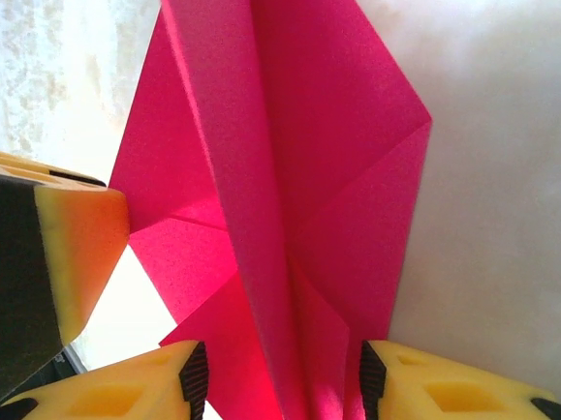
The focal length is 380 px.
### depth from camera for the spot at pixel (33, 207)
Approximately 0.070 metres

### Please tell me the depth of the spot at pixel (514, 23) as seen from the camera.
Approximately 0.068 metres

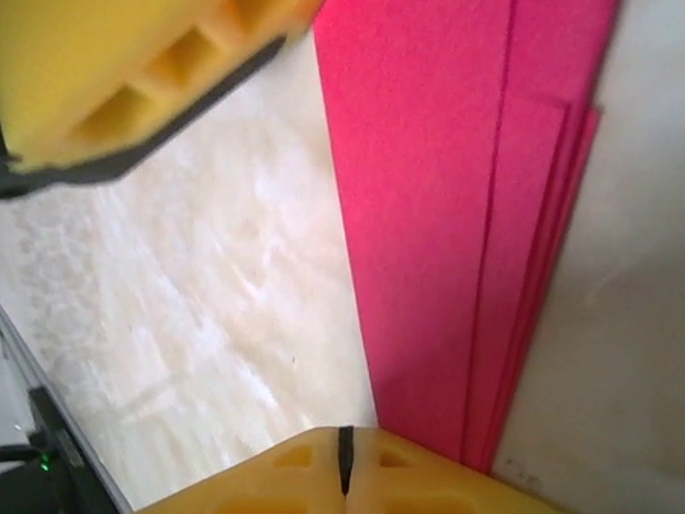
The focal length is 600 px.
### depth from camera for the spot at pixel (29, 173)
Approximately 0.075 metres

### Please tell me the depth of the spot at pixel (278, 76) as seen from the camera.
Approximately 0.095 metres

